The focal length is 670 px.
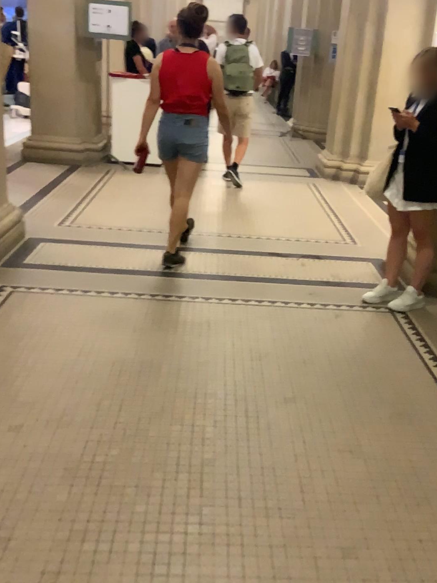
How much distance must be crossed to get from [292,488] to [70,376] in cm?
119

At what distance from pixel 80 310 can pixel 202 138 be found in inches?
57.4

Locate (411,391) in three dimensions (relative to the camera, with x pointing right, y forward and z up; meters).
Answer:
(0.90, 3.08, -0.47)

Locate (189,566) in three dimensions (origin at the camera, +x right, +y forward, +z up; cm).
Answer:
(-8, 197, -80)

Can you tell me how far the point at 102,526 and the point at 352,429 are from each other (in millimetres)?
1115

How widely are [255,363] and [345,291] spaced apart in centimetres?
127

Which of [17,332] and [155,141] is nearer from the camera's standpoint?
[17,332]

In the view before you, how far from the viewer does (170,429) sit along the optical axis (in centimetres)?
266

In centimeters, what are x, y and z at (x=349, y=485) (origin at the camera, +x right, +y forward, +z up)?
(47, 238, -69)

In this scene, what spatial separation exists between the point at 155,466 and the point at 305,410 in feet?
2.45

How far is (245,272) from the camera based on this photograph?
4525 millimetres

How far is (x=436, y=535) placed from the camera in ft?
7.01

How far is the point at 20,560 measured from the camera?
77.3 inches

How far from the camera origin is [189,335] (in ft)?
11.6

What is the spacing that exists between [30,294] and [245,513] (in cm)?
225

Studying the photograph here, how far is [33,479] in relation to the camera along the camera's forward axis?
232 centimetres

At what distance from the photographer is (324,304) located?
4076 mm

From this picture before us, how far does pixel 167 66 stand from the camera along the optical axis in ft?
14.1

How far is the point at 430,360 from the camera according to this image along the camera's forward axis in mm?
3409
